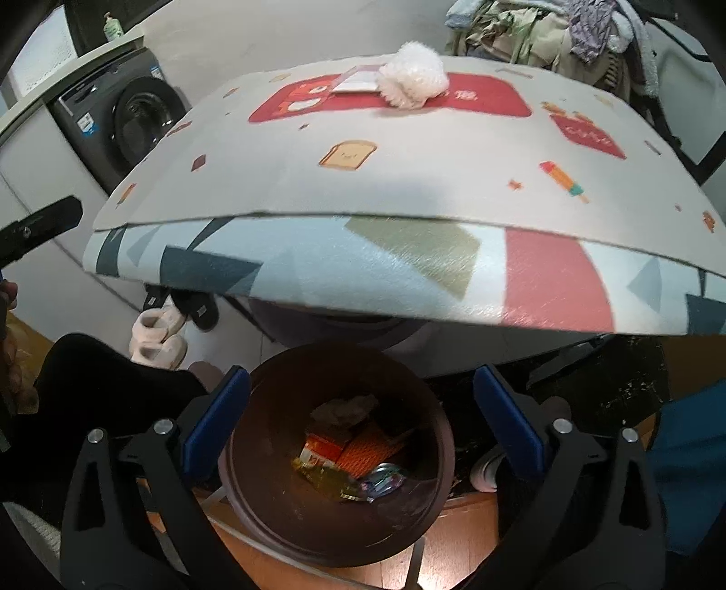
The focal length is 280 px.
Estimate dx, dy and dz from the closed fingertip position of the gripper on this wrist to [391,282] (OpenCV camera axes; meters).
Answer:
(0.015, -0.041, 0.030)

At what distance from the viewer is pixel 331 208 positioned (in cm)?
18.8

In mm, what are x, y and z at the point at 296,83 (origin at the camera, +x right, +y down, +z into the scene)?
(-116, -361, 378)

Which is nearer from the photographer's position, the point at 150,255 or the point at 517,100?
the point at 150,255

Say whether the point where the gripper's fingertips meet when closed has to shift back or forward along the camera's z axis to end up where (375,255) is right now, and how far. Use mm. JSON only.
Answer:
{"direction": "forward", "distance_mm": 37}

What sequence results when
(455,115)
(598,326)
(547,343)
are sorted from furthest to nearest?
(547,343), (455,115), (598,326)

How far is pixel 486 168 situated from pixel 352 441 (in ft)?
1.318

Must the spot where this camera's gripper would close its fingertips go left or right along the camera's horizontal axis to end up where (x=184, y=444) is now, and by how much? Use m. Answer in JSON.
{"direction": "left", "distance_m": 0.053}

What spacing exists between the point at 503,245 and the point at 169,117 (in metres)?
1.360

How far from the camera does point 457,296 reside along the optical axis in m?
0.150

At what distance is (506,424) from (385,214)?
14.2cm

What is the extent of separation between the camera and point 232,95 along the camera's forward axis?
417 millimetres

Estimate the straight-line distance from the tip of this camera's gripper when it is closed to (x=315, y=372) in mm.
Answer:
242

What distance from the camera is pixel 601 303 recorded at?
0.418 ft

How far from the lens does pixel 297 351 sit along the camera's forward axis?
1.007 ft

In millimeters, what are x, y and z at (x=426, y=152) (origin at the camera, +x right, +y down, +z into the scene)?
(53, -115, 208)

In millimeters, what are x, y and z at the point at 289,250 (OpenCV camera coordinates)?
(-49, -27, 179)

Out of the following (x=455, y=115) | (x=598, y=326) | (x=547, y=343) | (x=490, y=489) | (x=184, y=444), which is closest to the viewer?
(x=184, y=444)

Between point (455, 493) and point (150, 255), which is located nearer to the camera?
point (150, 255)

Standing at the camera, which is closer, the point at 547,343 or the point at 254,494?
the point at 254,494

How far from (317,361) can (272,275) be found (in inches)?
7.11

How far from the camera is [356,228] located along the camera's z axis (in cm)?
17.7

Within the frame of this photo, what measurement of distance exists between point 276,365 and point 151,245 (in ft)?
0.630

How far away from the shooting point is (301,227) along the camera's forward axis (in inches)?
7.31

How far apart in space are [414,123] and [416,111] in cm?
3.1

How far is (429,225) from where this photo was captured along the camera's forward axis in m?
0.169

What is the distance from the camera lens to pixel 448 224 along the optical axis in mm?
167
